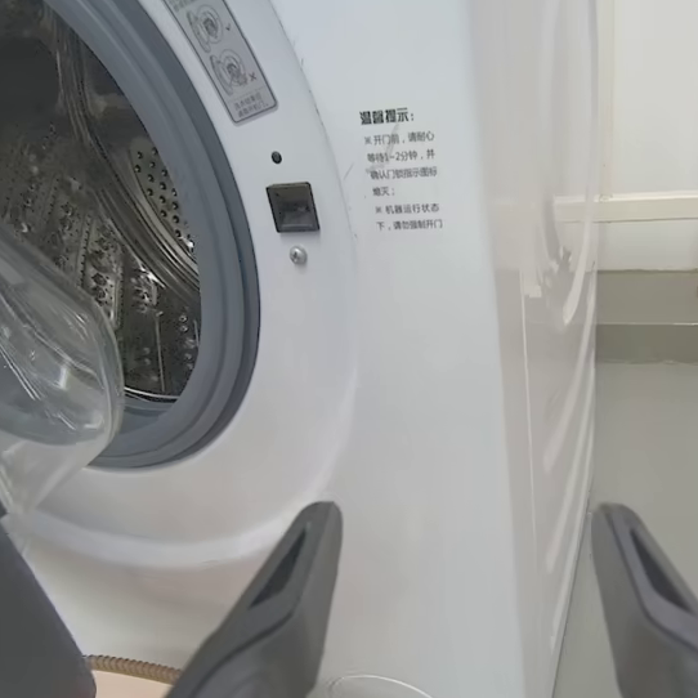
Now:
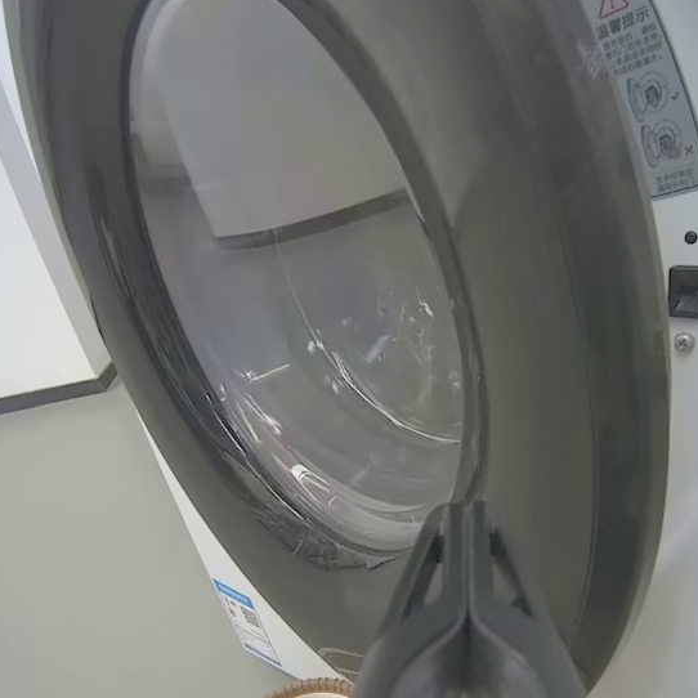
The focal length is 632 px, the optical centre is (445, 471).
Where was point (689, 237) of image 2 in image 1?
[275, 157]
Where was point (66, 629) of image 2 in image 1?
out of view
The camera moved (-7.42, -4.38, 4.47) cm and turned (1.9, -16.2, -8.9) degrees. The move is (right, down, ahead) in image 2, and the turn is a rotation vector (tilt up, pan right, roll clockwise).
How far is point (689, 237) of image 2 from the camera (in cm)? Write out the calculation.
Same point in image 1: (275, 157)
Lens distortion: small
With the camera's turn undone = (275, 157) rotated by (-1.9, 16.2, 8.9) degrees = (505, 182)
Disparity in x = 505 - 689 = -184 px
Pixels from centre = 505 - 445 = 60 px
Depth = (focal length · move right - pixels from centre · move ahead) / disparity = (632 · (-7.42) - 60 · 4.47) / (-184) = (-4689.44 - 268.2) / (-184) = -4957.64 / (-184) = 26.9 cm
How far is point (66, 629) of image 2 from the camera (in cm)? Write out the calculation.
Same point in image 1: out of view, so can't triangulate
Depth ≈ 90.6 cm
